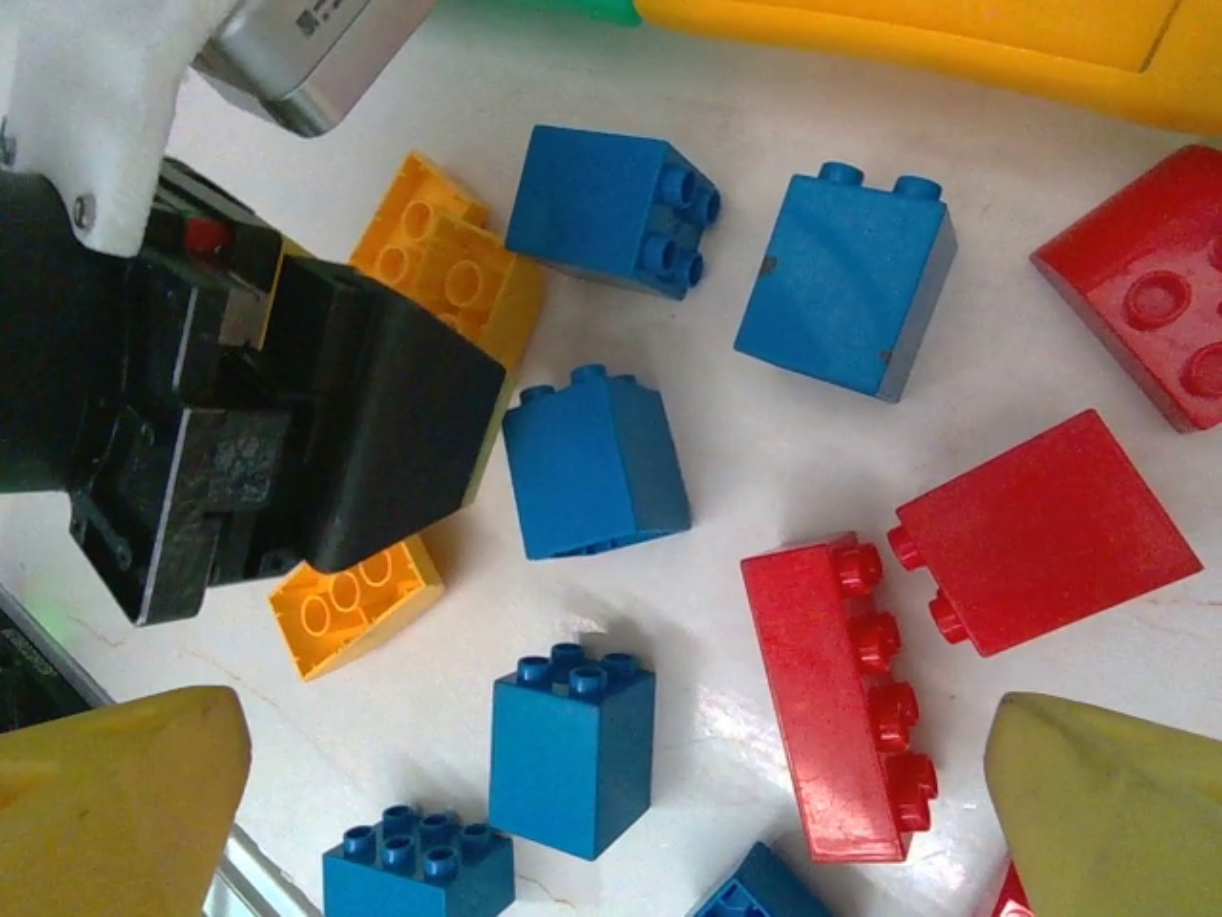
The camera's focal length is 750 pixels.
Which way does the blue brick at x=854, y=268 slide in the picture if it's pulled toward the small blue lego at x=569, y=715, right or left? left
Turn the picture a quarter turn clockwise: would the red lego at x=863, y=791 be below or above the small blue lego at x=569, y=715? below
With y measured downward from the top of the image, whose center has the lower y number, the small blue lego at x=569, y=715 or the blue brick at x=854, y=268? the blue brick
